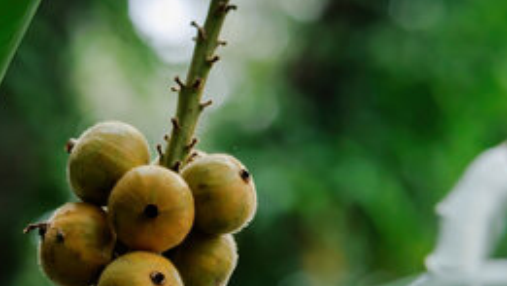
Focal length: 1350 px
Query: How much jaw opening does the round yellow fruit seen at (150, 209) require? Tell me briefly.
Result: About 2.0 centimeters across.
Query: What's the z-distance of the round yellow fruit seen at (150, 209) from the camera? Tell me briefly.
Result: Looks like 31.2 centimeters.
